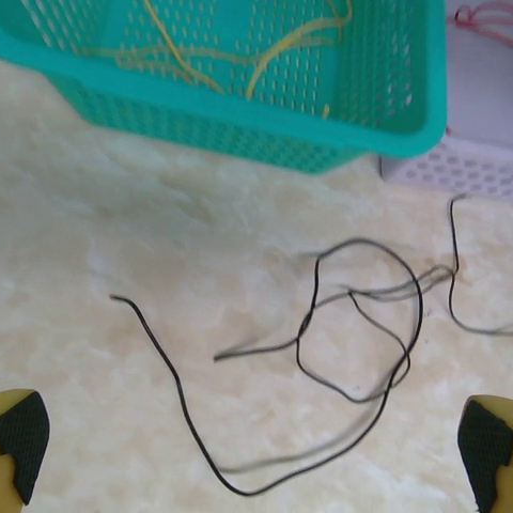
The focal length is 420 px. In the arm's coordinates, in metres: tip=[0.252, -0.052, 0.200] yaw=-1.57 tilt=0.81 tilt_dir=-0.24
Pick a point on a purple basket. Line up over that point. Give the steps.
Purple basket: at (492, 176)
Where the gripper would land: (179, 405)
Offset right in the image ~ 0.221 m
Offset up in the image ~ 0.168 m
Image right, in the arm's axes = (cos(yaw), sin(yaw)) = (cos(-1.57), sin(-1.57)) = (0.001, -1.000)
Image up, in the arm's axes = (-sin(yaw), cos(yaw)) = (1.000, 0.001)
Move = offset right * image right + offset up * image up = 0.221 * (0.001, -1.000) + 0.168 * (1.000, 0.001) = (0.168, -0.221) m
Goal = tip + move = (0.252, -0.052) + (0.168, -0.221) = (0.420, -0.273) m
Length of the move = sqrt(0.168**2 + (-0.221)**2) = 0.278 m
Already lined up (within 0.02 m)? 0.278 >= 0.02, so no
